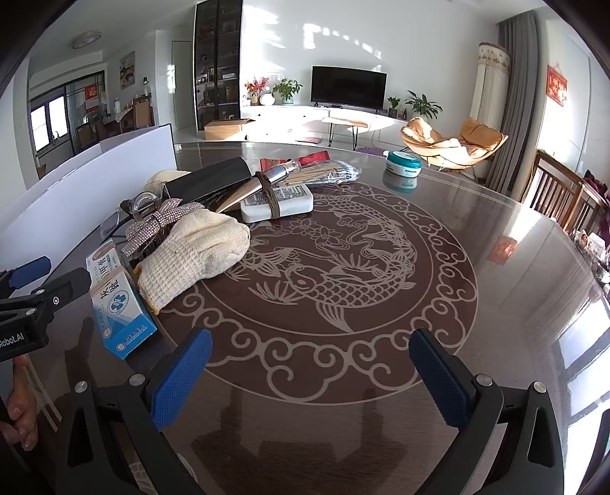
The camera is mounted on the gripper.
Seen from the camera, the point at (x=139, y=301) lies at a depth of 0.134 m.
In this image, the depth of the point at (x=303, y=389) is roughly 0.129 m.
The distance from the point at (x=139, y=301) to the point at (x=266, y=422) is 0.118 m.
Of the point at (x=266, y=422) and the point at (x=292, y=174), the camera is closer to the point at (x=266, y=422).
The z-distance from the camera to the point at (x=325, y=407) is 0.120 m.
